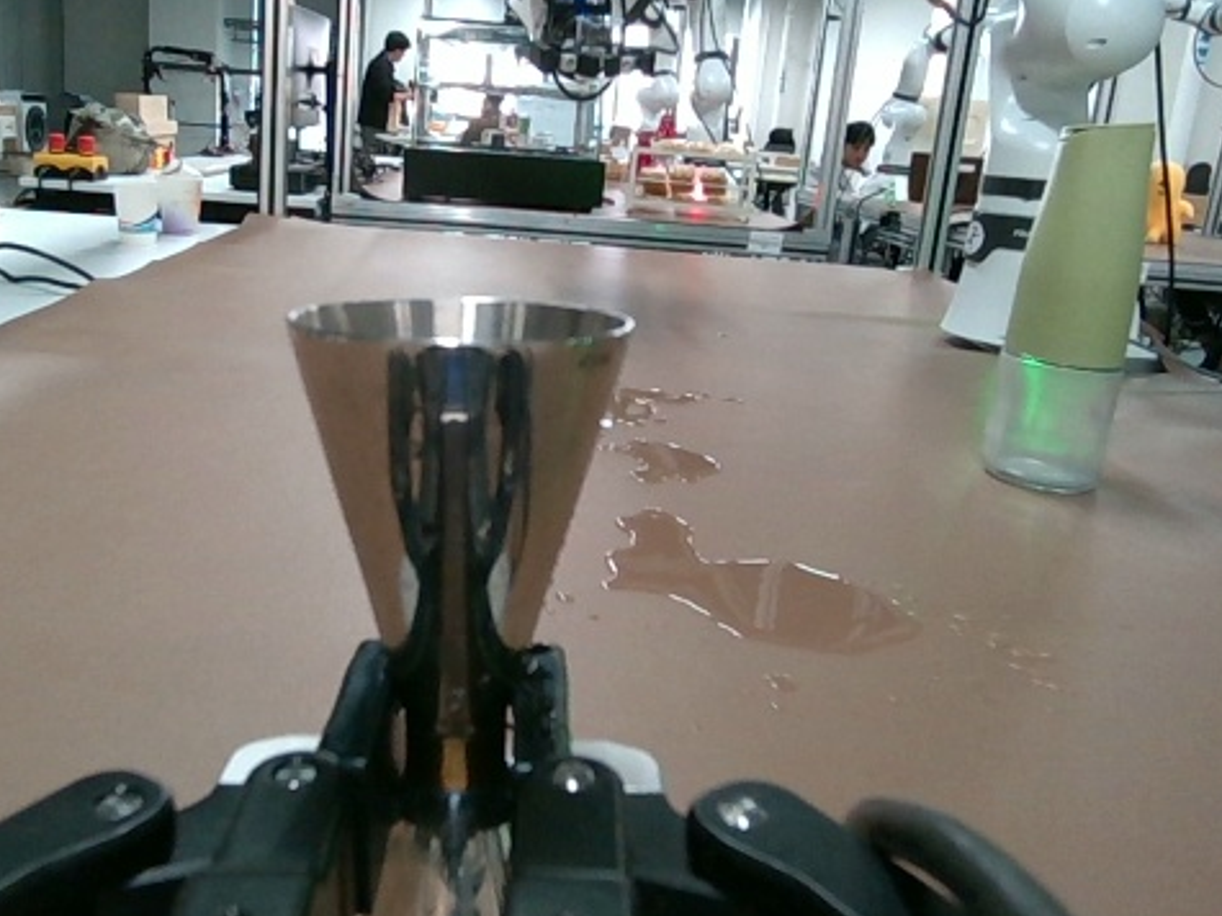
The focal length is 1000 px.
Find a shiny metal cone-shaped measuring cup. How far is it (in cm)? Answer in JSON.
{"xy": [456, 410], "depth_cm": 11.5}
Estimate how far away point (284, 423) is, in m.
0.656
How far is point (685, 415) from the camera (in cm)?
74.7
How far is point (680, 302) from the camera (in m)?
1.242
